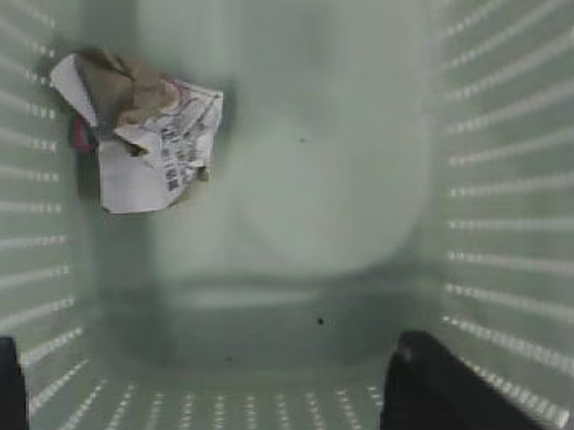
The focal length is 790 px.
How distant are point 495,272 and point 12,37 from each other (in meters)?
0.160

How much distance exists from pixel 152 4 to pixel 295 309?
0.118 metres

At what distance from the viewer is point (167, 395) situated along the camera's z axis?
0.860 feet

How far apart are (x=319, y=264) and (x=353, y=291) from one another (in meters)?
0.015

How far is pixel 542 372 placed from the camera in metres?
0.209

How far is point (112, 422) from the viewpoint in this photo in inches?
9.05

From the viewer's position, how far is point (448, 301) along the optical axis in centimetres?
26.9

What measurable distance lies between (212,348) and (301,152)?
7.4 cm

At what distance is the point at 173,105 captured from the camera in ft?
0.848

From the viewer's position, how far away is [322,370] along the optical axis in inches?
10.81

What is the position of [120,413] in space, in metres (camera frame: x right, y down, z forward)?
(-0.050, 0.060, 0.239)

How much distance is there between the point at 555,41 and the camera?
0.206 meters

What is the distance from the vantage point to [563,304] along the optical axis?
203 millimetres

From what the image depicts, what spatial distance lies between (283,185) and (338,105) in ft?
0.110

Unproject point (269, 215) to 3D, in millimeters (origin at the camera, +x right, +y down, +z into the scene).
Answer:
(-6, 0, 276)

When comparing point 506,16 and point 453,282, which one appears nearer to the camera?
point 506,16

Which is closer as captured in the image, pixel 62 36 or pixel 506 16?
pixel 506 16

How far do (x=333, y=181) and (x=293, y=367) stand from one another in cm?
6.5

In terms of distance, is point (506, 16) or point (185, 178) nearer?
point (506, 16)

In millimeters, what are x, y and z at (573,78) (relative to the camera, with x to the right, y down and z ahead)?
(69, -33, 199)

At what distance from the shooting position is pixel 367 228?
27.7cm
